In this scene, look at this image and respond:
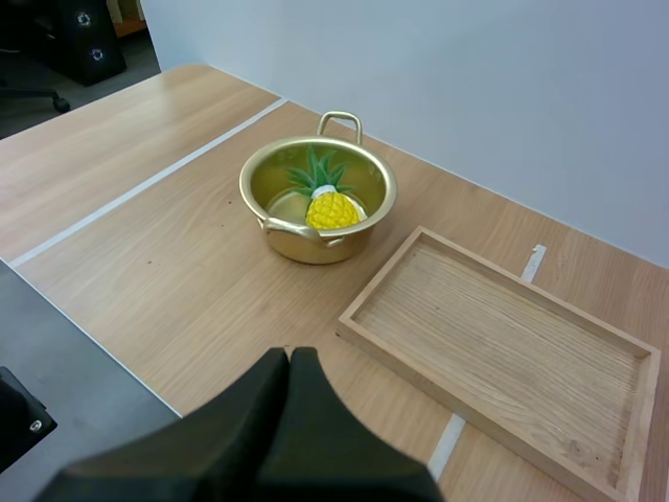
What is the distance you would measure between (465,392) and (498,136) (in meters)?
0.316

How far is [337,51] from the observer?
0.557 meters

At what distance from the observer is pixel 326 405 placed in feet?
0.264

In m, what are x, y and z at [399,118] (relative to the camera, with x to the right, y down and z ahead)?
(0.087, -0.190, 0.564)

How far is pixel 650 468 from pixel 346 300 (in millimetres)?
290

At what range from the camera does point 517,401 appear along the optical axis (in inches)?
13.69

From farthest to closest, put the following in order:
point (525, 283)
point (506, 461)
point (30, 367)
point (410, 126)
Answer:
point (30, 367), point (410, 126), point (525, 283), point (506, 461)

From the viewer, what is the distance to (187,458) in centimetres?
5.5

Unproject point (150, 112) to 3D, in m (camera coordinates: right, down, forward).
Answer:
(-0.286, -0.218, 0.615)

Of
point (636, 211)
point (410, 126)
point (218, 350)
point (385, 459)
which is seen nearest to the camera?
point (385, 459)

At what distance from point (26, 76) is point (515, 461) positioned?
8.419 feet

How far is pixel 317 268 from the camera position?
44.0 cm

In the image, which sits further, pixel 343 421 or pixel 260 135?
pixel 260 135

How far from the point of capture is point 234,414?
0.241 feet

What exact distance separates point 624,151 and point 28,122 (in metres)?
2.148

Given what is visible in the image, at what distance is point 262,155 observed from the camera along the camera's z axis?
0.454 m

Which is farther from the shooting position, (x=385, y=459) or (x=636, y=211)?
(x=636, y=211)

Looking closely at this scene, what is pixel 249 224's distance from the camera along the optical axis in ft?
1.565

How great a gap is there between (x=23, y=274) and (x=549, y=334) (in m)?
0.531

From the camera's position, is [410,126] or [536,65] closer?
[536,65]

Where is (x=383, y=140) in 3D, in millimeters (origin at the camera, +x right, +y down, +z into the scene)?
(69, -171, 604)

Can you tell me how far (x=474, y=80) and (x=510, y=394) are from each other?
34.9cm

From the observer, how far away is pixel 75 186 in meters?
0.498
